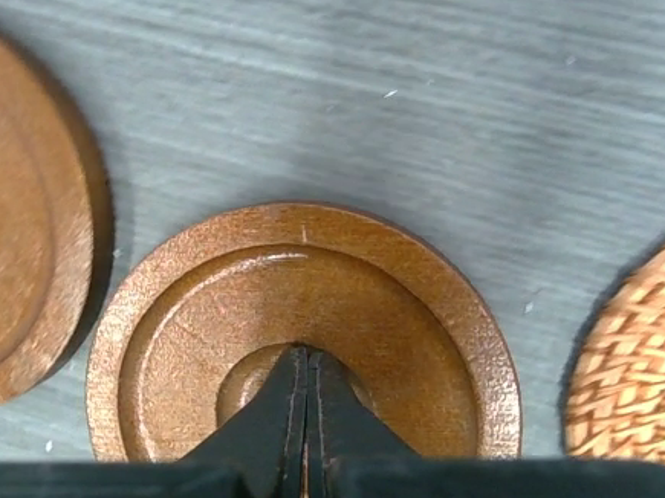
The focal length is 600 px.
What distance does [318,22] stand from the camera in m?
0.140

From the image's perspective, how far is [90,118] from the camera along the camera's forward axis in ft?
0.492

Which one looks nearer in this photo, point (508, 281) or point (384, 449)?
point (384, 449)

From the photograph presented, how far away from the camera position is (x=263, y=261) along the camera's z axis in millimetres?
143

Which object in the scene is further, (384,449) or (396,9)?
(396,9)

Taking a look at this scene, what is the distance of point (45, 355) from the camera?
0.151 m

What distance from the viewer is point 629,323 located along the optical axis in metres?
0.137

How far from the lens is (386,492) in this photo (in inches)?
1.28

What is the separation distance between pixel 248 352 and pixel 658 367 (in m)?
0.096

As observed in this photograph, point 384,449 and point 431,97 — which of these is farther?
point 431,97

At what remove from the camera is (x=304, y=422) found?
0.318 ft

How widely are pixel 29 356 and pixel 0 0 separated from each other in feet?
0.292

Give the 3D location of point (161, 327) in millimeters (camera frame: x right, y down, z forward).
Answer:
(-43, 20, 149)

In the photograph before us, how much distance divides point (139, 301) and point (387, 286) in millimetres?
60

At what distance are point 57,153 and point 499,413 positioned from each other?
12.0cm

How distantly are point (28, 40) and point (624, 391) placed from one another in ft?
0.546

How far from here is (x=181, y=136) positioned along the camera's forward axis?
5.82 inches

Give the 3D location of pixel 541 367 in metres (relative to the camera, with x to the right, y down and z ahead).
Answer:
(0.051, 0.029, 0.146)

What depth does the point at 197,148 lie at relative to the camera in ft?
0.485

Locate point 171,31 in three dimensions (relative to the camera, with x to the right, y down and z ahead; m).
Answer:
(-0.038, -0.051, 0.144)

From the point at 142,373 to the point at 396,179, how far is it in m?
0.080
